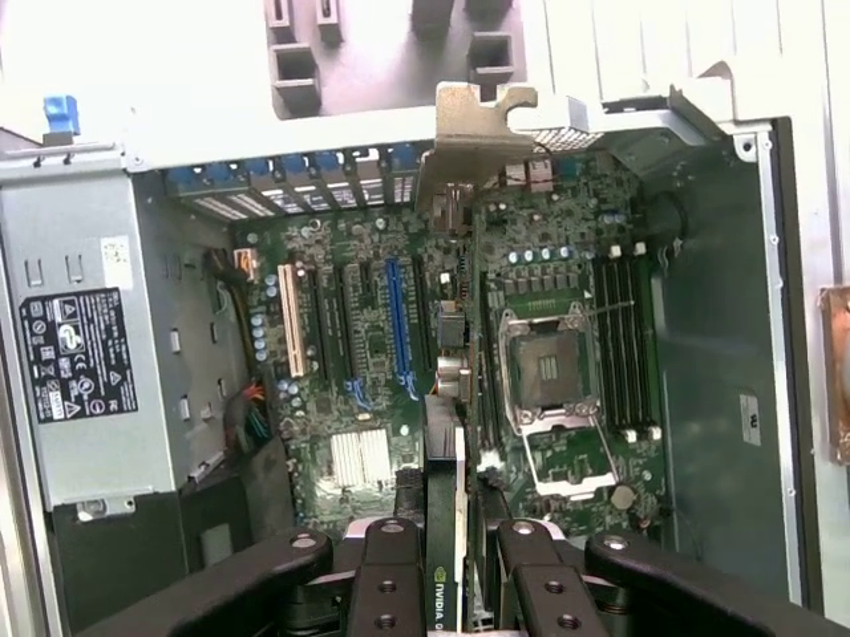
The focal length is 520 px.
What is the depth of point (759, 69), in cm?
26.9
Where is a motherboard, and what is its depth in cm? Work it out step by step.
Position in the image: (514, 315)
Edge pixels: (268, 398), (652, 333)
Apparent size = √((652 − 268)² + (398 − 333)²) = 389 px
True size ≈ 31.0 cm
Depth = focal length × true size / apparent size = 520 × 31.0 / 389 = 41.4 cm
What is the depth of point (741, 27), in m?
0.438
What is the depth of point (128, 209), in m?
0.260
